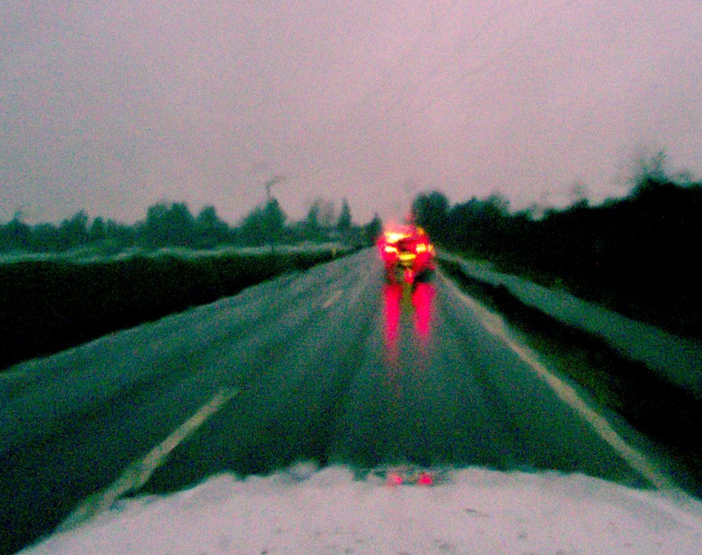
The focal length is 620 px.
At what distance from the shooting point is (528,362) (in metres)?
7.53

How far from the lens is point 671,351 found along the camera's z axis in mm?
8873

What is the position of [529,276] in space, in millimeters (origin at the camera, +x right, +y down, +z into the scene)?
(7602, -78, 25490)

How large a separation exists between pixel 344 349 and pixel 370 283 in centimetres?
1357

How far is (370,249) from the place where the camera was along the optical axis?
22337 mm

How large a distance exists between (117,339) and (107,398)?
511 cm

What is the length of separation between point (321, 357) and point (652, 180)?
41.4 meters

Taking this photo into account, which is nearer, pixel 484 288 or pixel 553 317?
pixel 553 317

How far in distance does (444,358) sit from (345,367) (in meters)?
1.31

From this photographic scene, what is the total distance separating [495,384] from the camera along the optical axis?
6.36 metres

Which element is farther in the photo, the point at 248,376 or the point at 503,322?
the point at 503,322

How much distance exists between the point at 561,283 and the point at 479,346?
44.4 ft

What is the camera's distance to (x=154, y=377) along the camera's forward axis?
754cm

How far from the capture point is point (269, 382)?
692cm

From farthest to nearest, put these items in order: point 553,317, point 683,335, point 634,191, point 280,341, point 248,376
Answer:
point 634,191 → point 553,317 → point 683,335 → point 280,341 → point 248,376

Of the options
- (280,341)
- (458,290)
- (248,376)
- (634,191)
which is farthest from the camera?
(634,191)

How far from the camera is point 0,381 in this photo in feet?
27.4

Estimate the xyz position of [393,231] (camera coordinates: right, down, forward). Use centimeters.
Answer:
(165, -167, 2225)

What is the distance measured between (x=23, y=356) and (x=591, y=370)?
29.5 ft

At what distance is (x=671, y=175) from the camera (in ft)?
130

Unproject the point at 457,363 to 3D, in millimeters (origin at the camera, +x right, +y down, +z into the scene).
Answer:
(1348, 1025, 7572)

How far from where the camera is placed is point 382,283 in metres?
22.3

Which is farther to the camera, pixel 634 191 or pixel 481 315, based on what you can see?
pixel 634 191
